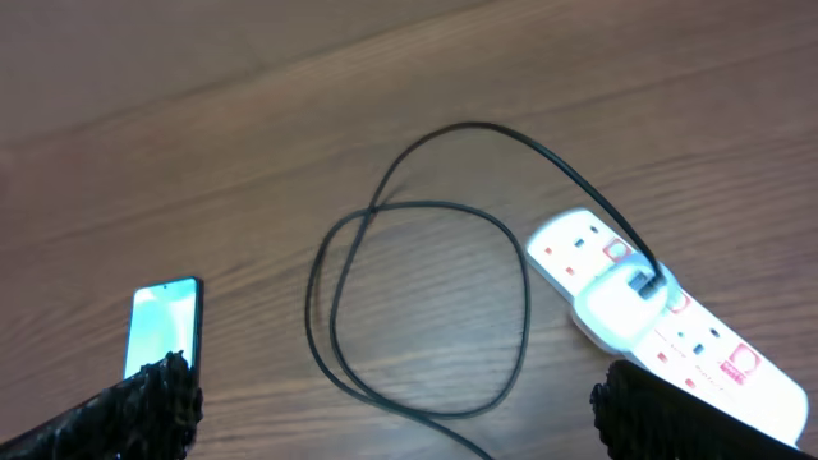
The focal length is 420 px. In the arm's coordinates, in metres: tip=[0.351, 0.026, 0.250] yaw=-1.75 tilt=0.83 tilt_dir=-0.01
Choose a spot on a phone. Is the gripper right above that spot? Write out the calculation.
Phone: pixel (166, 312)
Spot straight below the gripper: (464, 391)
Offset right in the image: about -0.287 m
Offset up in the image: about 0.070 m
Image right, in the arm's axes = (cos(yaw), sin(yaw)) = (cos(-1.75), sin(-1.75)) = (-0.178, -0.984)
Image up, in the arm's axes = (-sin(yaw), cos(yaw)) = (0.984, -0.178)
Move = offset right * image right + offset up * image up = -0.287 * (-0.178, -0.984) + 0.070 * (0.984, -0.178) = (0.120, 0.270) m
Goal = tip + move = (0.351, 0.026) + (0.120, 0.270) = (0.471, 0.296) m
Distance to move = sqrt(0.120^2 + 0.270^2) = 0.295 m
Lined up (within 0.02 m)? 0.295 >= 0.02, so no
